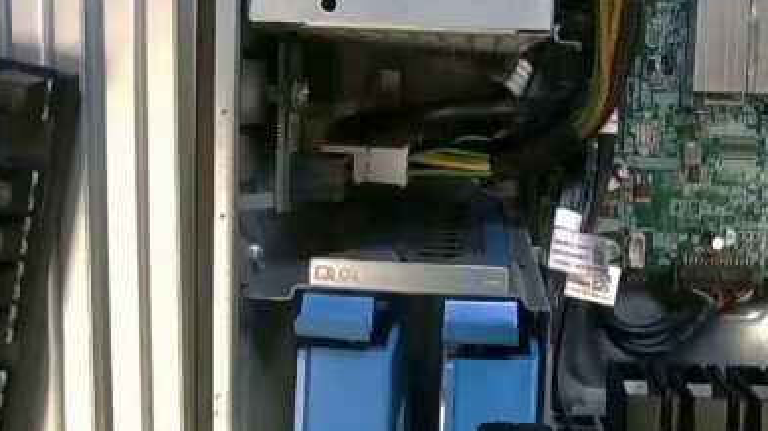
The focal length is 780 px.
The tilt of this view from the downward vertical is 14°.
